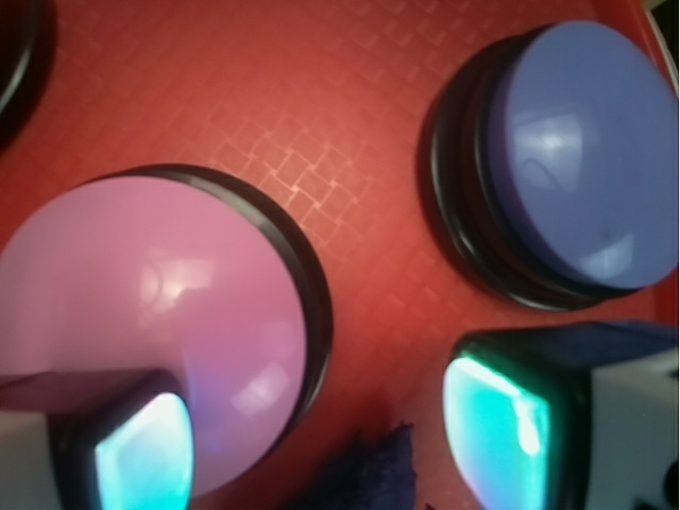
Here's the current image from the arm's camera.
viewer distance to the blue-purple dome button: 8.1 cm.
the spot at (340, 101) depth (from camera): 10.9 cm.
